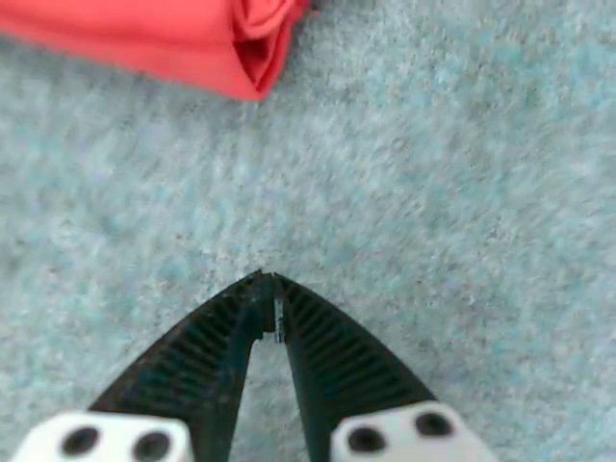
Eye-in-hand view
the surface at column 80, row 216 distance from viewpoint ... 11.8 cm.
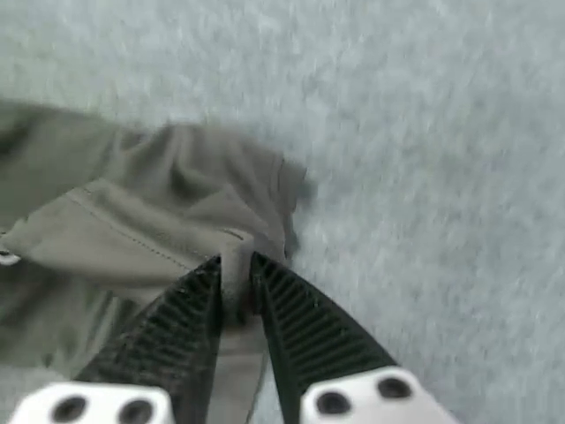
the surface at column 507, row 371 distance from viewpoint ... 29.8 cm.
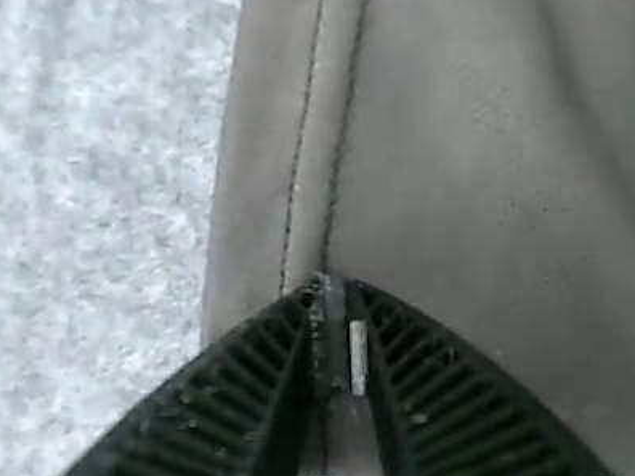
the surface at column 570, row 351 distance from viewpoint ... 12.8 cm.
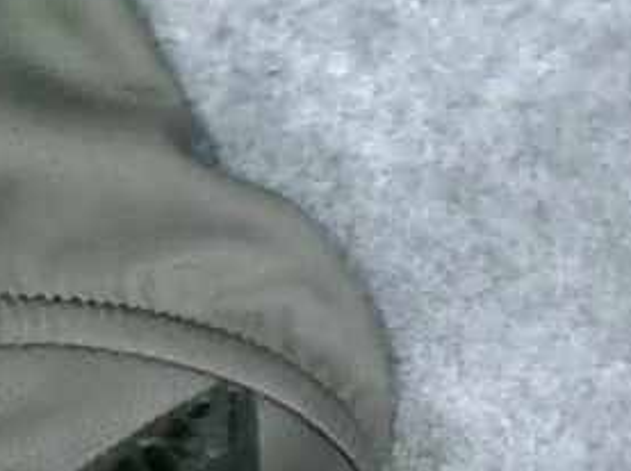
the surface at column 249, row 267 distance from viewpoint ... 14.3 cm.
